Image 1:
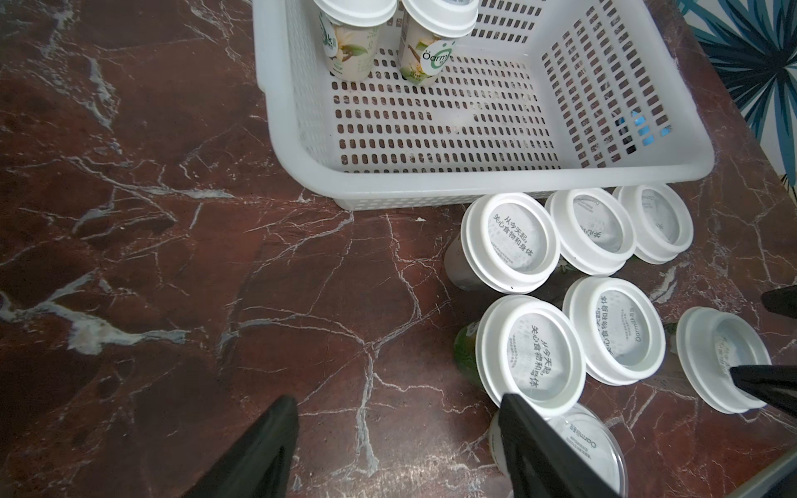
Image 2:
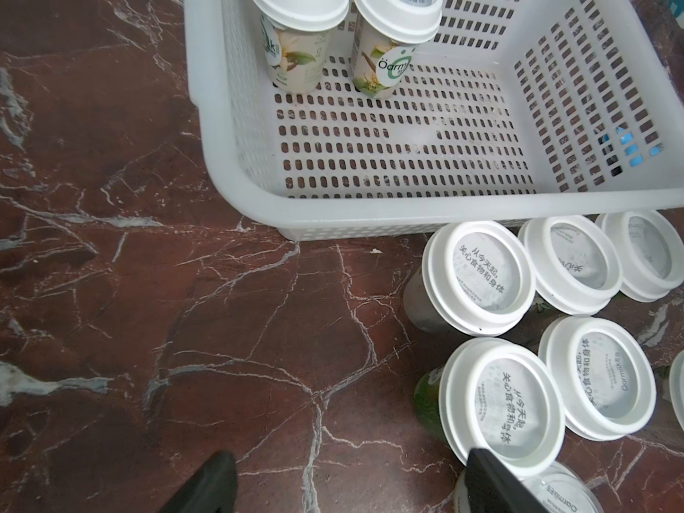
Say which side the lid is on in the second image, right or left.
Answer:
right
